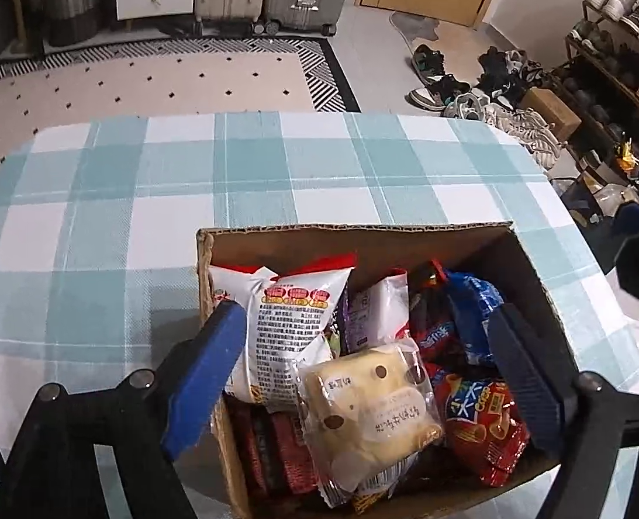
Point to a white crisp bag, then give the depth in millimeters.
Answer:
(283, 328), 188 millimeters

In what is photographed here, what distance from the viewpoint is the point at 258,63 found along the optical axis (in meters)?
1.455

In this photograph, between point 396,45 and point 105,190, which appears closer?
point 105,190

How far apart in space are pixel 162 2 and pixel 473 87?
174.2 centimetres

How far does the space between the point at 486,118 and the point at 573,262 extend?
1.281 m

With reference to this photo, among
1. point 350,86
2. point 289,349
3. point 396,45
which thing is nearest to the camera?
point 289,349

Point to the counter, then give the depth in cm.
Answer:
(102, 194), 34.0 cm

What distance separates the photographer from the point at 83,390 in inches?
9.54

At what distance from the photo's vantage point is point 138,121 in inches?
15.79

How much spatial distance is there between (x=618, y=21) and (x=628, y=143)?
698 mm

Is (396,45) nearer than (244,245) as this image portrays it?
No

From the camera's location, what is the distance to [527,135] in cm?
139.3

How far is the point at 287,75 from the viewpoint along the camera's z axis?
1.435m

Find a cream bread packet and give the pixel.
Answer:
[371,419]

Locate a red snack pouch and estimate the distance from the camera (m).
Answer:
(485, 428), 0.198 m

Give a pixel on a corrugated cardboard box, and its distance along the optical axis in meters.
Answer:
(353, 233), 0.223 meters

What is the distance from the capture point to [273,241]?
8.55 inches

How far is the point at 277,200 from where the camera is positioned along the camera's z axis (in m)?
0.380

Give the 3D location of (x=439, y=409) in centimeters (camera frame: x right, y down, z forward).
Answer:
(7.9, 10.7, 22.5)

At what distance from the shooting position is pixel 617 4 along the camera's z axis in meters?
0.925

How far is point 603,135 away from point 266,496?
74.69 inches

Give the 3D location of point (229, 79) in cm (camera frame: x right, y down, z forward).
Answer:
(-40.2, -73.9, 135.2)
